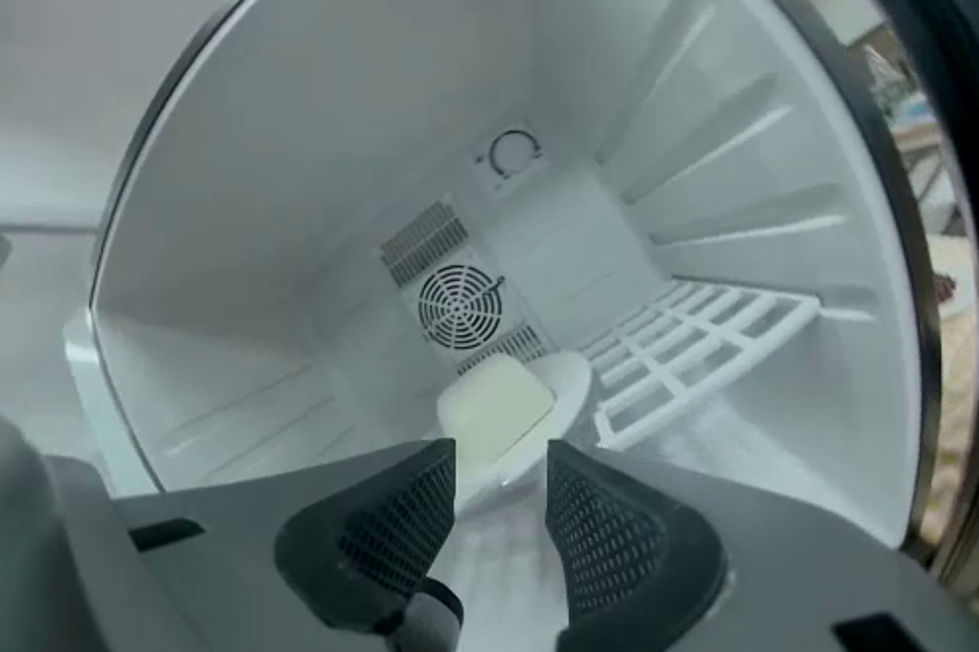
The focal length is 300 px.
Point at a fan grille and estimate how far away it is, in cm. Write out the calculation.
Position in the image: (460, 298)
Endpoints: (460, 264), (460, 349)
Size in pixels = 349 - 264 = 85 px
Actual size ≈ 8.1 cm
Distance from the camera = focal length × actual size / size in pixels = 300 × 8.1 / 85 = 28.6 cm
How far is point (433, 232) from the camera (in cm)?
28.0
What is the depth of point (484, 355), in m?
0.283
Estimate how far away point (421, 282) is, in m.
0.286
